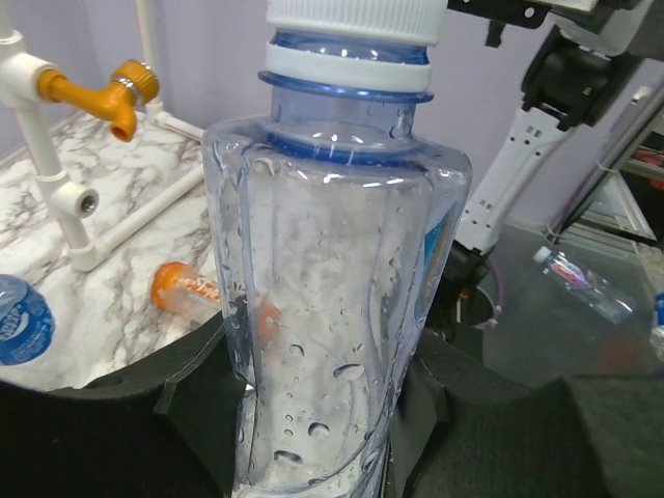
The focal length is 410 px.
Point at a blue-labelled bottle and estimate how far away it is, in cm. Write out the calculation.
Pixel: (21, 323)
Edge pixels: (27, 282), (27, 361)
Apparent size = 361 - 282 = 79 px
Real size ≈ 7.7 cm
Distance = focal length * real size / apparent size = 410 * 7.7 / 79 = 40.0 cm
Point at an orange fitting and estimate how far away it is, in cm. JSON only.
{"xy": [105, 93], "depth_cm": 36.4}
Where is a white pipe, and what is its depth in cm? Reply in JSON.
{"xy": [42, 156], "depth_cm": 43.3}
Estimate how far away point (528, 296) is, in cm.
73.4
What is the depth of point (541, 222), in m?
0.892
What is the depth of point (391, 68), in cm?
6.8
